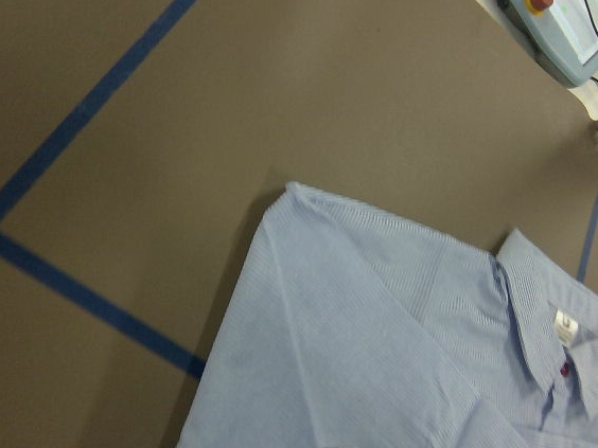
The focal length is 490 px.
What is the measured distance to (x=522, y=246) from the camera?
1.359ft

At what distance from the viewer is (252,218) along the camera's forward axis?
1.016 feet

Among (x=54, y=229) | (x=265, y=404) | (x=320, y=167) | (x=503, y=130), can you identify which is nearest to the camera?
(x=54, y=229)

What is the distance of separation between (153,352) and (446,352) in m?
0.206

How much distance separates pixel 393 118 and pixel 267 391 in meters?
0.224

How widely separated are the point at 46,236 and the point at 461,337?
28.3 cm

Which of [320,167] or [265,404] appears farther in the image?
[320,167]

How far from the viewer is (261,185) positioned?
317 mm

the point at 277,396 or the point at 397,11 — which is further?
the point at 397,11

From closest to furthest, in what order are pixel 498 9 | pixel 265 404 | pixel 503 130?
pixel 265 404
pixel 503 130
pixel 498 9

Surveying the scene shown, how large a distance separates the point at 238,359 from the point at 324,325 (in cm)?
6.2

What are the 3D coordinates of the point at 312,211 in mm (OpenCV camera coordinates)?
(9, -8, 329)

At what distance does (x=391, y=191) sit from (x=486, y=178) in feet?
0.340

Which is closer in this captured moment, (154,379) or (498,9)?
(154,379)

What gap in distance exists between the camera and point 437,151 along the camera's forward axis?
1.300ft

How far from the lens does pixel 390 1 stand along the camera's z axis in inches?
16.08

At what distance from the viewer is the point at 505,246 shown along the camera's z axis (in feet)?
1.328

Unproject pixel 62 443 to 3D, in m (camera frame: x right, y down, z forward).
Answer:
(-0.113, 0.105, 0.236)

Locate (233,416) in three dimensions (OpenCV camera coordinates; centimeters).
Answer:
(-3.6, 10.7, 27.4)

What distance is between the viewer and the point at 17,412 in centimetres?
23.0

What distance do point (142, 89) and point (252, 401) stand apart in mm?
194

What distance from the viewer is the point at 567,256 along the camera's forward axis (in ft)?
1.455

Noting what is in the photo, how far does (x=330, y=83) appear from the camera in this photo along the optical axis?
36.1 centimetres
